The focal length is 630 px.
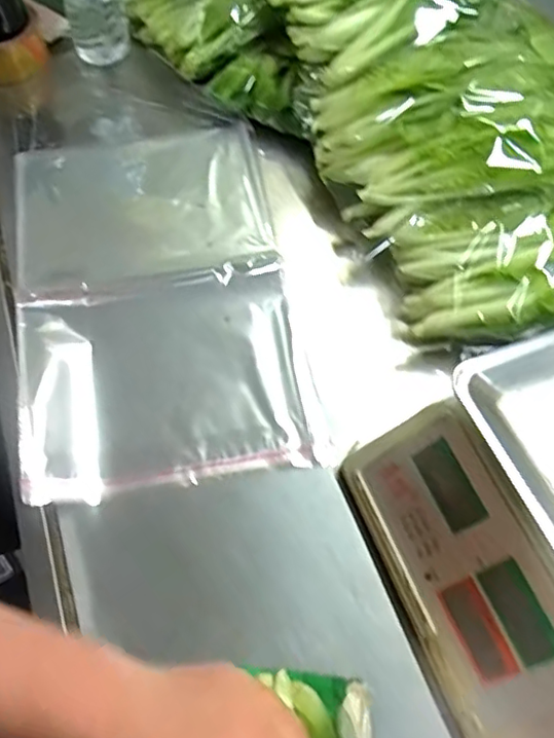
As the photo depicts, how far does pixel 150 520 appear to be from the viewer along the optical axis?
1.544ft

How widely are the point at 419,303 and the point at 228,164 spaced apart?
0.260 meters

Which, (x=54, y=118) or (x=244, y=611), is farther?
(x=54, y=118)

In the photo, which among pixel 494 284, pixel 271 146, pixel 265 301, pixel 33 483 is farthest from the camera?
pixel 271 146

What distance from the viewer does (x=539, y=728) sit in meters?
0.387

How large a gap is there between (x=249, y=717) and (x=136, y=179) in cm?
53.8

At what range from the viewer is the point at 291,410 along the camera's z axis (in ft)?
1.723

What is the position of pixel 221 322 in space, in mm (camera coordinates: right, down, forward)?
(-50, -42, 565)

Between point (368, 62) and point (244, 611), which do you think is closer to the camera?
point (244, 611)

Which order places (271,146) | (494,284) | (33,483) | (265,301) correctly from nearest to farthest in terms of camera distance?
(33,483) → (494,284) → (265,301) → (271,146)

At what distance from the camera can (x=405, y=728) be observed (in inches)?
17.27

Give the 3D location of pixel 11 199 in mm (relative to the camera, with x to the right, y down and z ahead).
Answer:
(-270, -172, 619)

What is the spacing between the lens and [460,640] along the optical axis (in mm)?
425

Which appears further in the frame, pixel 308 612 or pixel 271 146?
pixel 271 146

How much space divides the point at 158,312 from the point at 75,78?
369 millimetres

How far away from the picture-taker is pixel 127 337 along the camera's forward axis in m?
0.557

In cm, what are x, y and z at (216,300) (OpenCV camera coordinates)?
(-5.5, -6.2, 56.9)

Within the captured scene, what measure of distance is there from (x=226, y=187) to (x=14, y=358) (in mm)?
274

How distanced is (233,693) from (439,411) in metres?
0.227

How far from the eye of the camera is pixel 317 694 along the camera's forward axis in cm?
41.4

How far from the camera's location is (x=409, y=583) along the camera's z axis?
17.54 inches

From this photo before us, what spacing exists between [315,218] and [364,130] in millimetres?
98

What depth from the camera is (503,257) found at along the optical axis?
52.5 centimetres
